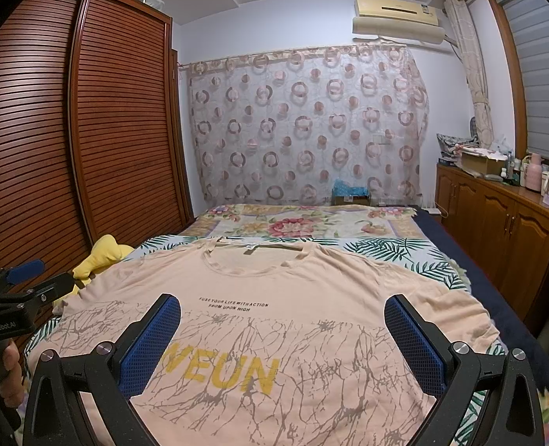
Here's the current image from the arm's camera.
How far off is the spot at <397, 143> from whoever took this picture, in metres? Use a full sentence.
The range from the camera to the spot at <397, 143> is 1.80 m.
Estimate the distance from the camera to the peach T-shirt located at <285, 286>. Give it in metres. Use a full sentence.
The estimated depth of the peach T-shirt located at <285, 286> from the camera is 0.37 m.
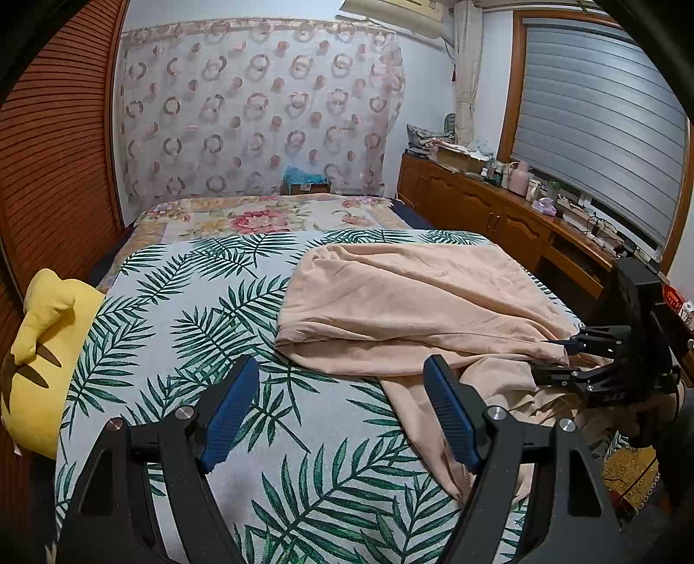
How far off is the bed located at <182, 313> from whoever took this picture, in metres? Use a full sentence.
The range from the camera to the bed located at <182, 313> is 0.23 m.
Estimate the distance from the camera to the spot at <476, 86>. Give it in metres. Use a full sentence.
The estimated depth of the spot at <476, 86> from the camera is 1.45 m.
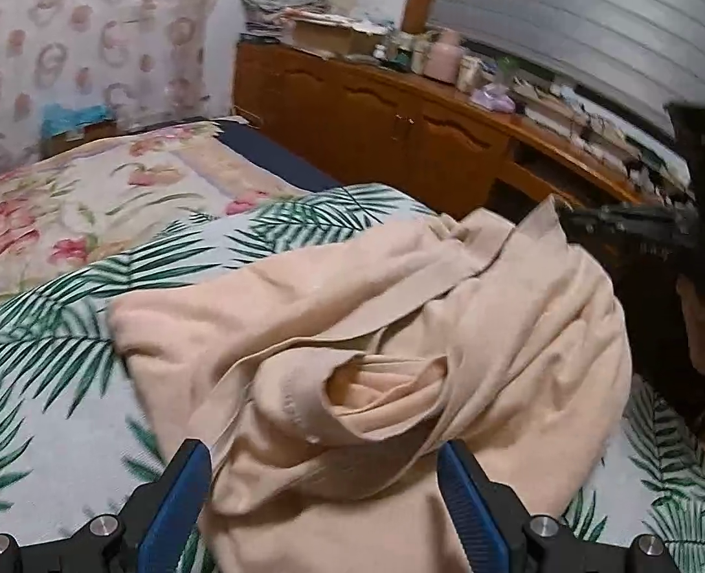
How far off is the peach-coloured garment located at <397, 379> from whoever took this picture, in metres? Use a full sentence.
The range from the camera to the peach-coloured garment located at <397, 379> is 0.14 m.
Estimate the distance from the camera to the floral blanket located at <28, 223>. Give it in metres. Use a full sentence.
The estimated depth of the floral blanket located at <28, 223> from the camera is 0.67 m.
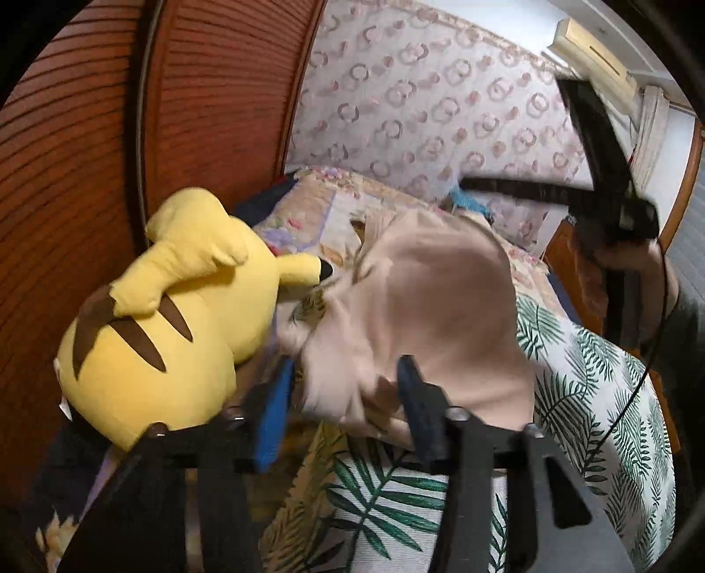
How far off is the spot at <343, 459> from whoever took this picture, in metres? Use a full sentence.
The range from the camera to the spot at <343, 459> is 0.13 m.
Estimate the distance from the camera to the yellow plush toy located at <176, 318>. Give it in metres. Use a full sentence.
The estimated depth of the yellow plush toy located at <176, 318> from the camera is 0.28 m.
